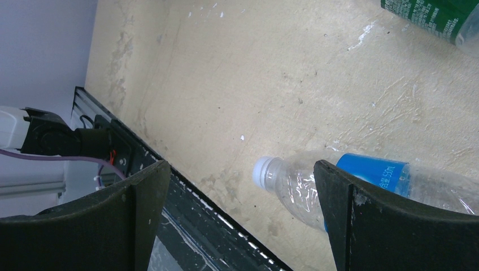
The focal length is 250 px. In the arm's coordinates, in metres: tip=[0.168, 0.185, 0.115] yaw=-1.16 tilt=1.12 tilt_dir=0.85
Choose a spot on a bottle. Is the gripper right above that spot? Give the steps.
Bottle: pixel (443, 189)
Spot straight below the gripper: (318, 160)
Offset right in the picture ~ 0.091 m
Offset up in the picture ~ -0.019 m
Picture right, in the arm's axes = (cos(yaw), sin(yaw)) = (cos(-1.16), sin(-1.16)) = (0.399, -0.917)
Picture up, in the arm's axes = (-sin(yaw), cos(yaw)) = (0.917, 0.399)
Move = offset right * picture right + offset up * picture up = 0.091 * (0.399, -0.917) + (-0.019) * (0.917, 0.399) = (0.019, -0.091) m
Goal = tip + move = (0.168, 0.185) + (0.019, -0.091) = (0.187, 0.094) m
Length of the move = sqrt(0.019**2 + (-0.091)**2) = 0.093 m
Lined up (within 0.02 m)? 0.093 >= 0.02, so no
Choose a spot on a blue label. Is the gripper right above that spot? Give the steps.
Blue label: pixel (376, 170)
Spot straight below the gripper: (318, 160)
Offset right in the picture ~ 0.060 m
Offset up in the picture ~ -0.005 m
Picture right, in the arm's axes = (cos(yaw), sin(yaw)) = (cos(-1.16), sin(-1.16)) = (0.399, -0.917)
Picture up, in the arm's axes = (-sin(yaw), cos(yaw)) = (0.917, 0.399)
Move = offset right * picture right + offset up * picture up = 0.060 * (0.399, -0.917) + (-0.005) * (0.917, 0.399) = (0.019, -0.057) m
Goal = tip + move = (0.168, 0.185) + (0.019, -0.057) = (0.187, 0.128) m
Length of the move = sqrt(0.019**2 + (-0.057)**2) = 0.060 m
Lined up (within 0.02 m)? 0.060 >= 0.02, so no
